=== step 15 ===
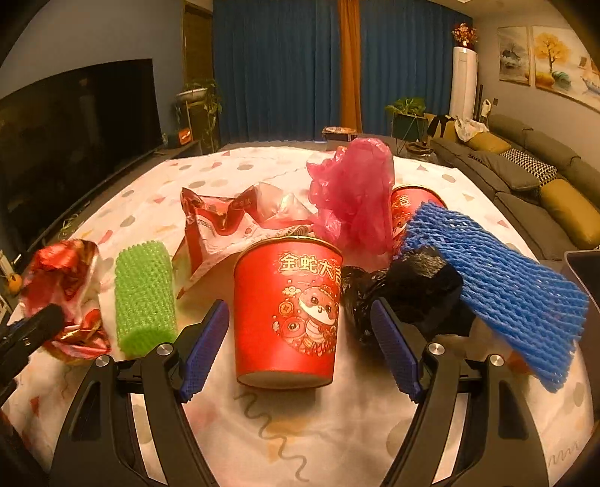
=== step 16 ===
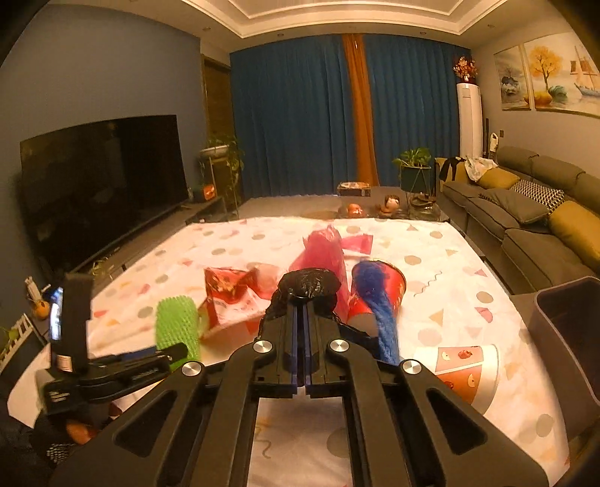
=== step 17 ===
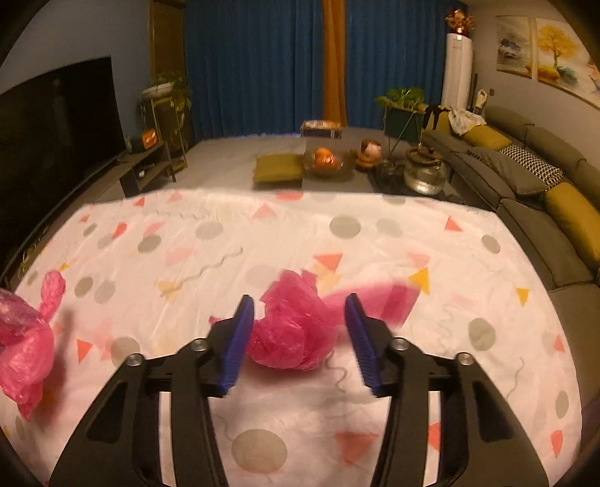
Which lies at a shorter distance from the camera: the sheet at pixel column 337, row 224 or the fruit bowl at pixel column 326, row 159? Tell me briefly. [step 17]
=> Looks like the sheet.
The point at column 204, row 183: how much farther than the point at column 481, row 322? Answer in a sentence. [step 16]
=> The point at column 204, row 183 sits 199.5 cm further back.
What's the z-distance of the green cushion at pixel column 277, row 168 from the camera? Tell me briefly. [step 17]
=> 149.6 cm, roughly.
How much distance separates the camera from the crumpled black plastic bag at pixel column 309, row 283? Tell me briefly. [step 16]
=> About 13.1 cm from the camera.
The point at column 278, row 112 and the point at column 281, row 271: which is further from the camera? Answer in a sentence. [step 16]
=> The farther one is the point at column 278, row 112.
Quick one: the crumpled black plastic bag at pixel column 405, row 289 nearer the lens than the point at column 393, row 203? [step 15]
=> Yes
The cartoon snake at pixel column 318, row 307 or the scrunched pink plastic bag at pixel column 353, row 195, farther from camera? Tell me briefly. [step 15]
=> Farther: the scrunched pink plastic bag
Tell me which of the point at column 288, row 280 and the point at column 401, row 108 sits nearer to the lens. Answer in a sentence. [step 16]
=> It looks like the point at column 288, row 280 is nearer.
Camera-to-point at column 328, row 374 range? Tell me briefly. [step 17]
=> Around 12.8 cm.
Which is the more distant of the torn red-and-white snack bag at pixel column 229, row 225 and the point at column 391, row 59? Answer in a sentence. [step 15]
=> The more distant is the point at column 391, row 59.
